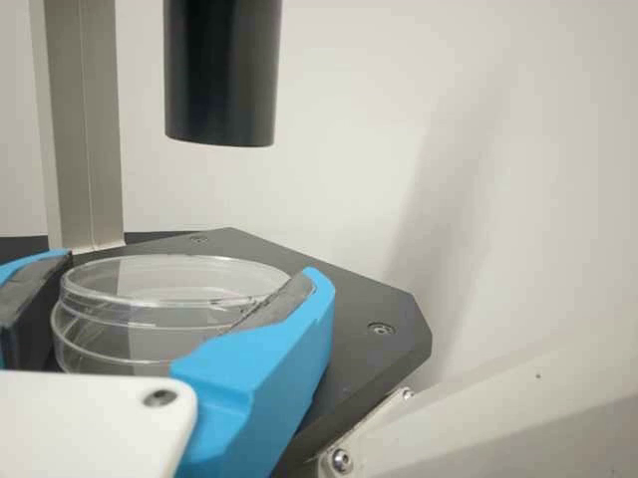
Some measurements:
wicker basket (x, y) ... Wicker basket not found
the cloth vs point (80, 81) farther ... Not in view
